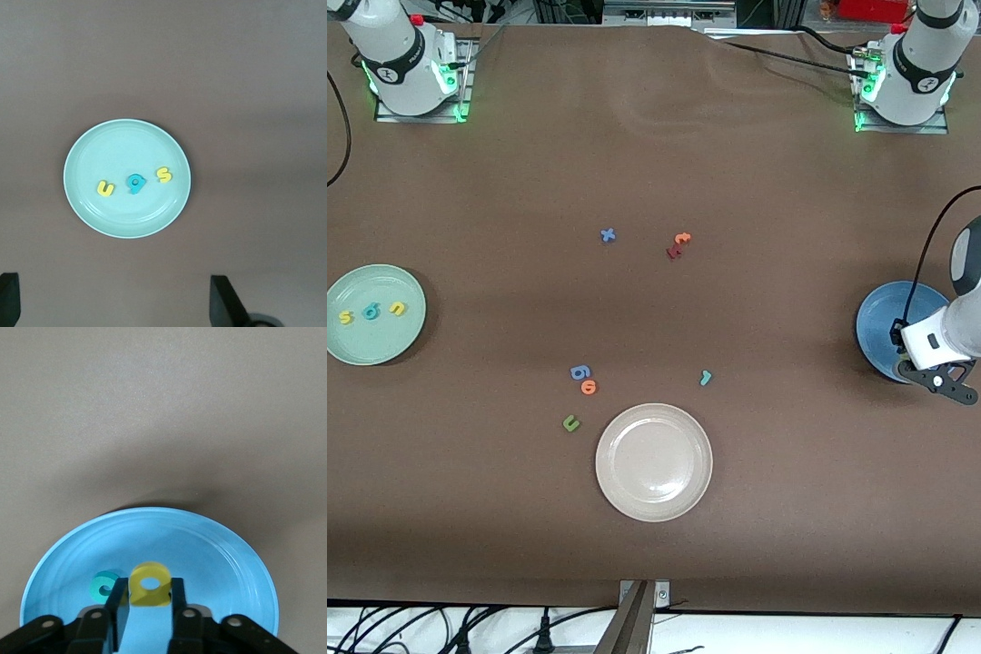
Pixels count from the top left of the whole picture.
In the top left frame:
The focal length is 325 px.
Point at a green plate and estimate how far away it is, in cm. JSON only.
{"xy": [121, 214], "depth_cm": 54.7}
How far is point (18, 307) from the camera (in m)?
0.15
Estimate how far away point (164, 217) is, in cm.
53.6
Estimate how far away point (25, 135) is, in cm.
51.3
